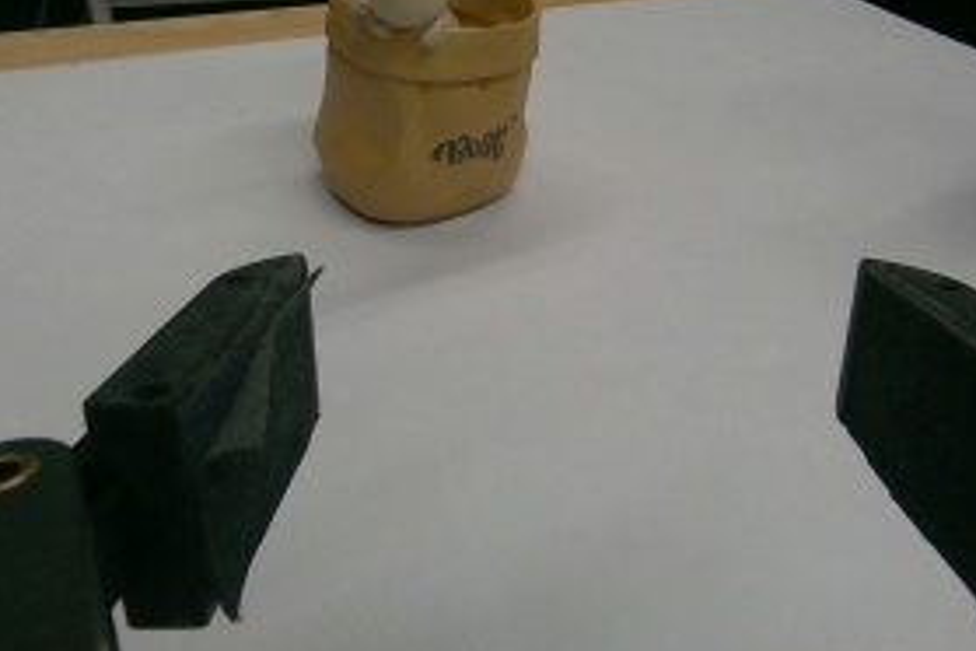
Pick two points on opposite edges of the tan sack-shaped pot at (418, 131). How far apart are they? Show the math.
Physical size: about 7.3 cm
Opposite edges: (327, 85), (522, 105)
Size in the image = sqrt((522 - 327)^2 + (105 - 85)^2) = 196 px
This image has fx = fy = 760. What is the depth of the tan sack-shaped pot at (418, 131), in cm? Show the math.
Distance from the camera = focal length * physical size / size in the image = 760 * 7.3 / 196 = 28.3 cm
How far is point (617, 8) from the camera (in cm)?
54.3
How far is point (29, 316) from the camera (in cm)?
23.2
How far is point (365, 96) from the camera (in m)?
0.268
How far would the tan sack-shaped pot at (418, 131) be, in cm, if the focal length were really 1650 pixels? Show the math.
Distance from the camera = focal length * physical size / size in the image = 1650 * 7.3 / 196 = 61.5 cm
